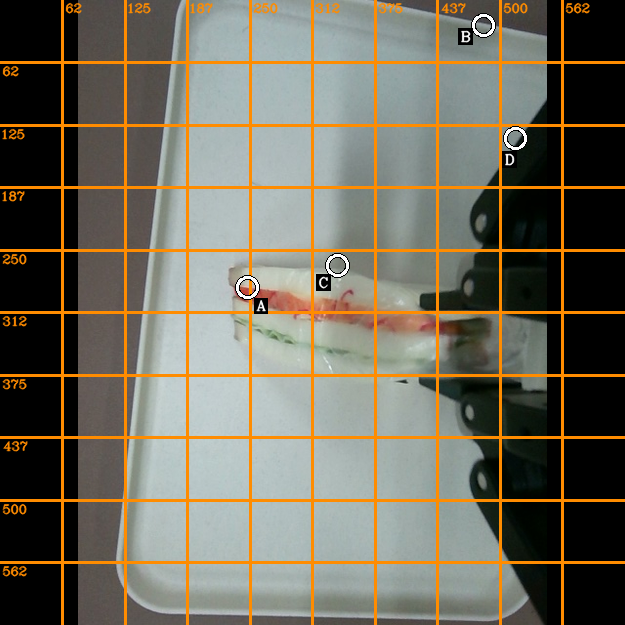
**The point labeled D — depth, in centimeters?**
24.7 cm

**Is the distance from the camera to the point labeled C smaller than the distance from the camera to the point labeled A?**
no

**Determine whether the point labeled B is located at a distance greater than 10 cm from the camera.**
yes

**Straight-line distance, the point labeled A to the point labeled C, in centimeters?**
6.3 cm

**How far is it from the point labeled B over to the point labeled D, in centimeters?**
7.2 cm

